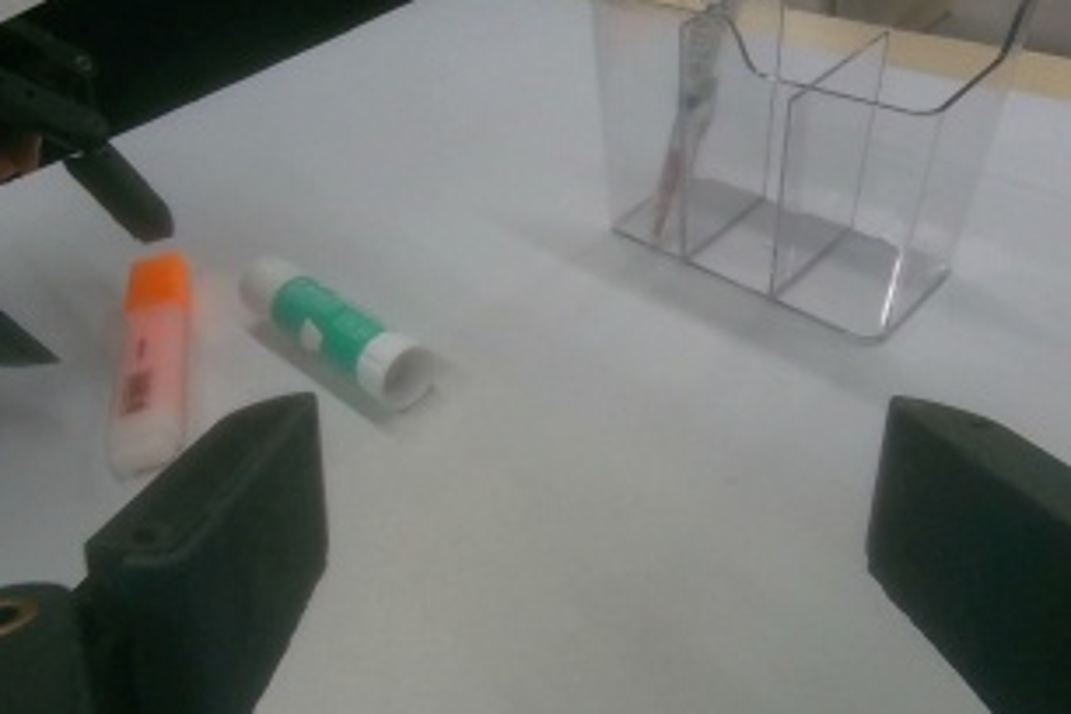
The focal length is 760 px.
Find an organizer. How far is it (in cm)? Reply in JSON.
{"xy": [803, 99], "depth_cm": 22.7}
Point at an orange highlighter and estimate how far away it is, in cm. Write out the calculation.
Position in the image: (148, 404)
Edges: (120, 362), (186, 365)
Span in the image = sqrt((186 - 120)**2 + (365 - 362)**2) = 66 px
True span ~ 2.4 cm
Depth = focal length * true span / span in the image = 760 * 2.4 / 66 = 27.6 cm
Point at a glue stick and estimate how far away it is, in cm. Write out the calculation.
Position in the image: (334, 330)
Edges: (321, 354), (352, 307)
Span in the image = sqrt((352 - 321)**2 + (354 - 307)**2) = 56 px
True span ~ 2.0 cm
Depth = focal length * true span / span in the image = 760 * 2.0 / 56 = 27.1 cm
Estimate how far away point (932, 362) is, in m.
0.26
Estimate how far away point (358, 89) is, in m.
0.48
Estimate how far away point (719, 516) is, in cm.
22.5
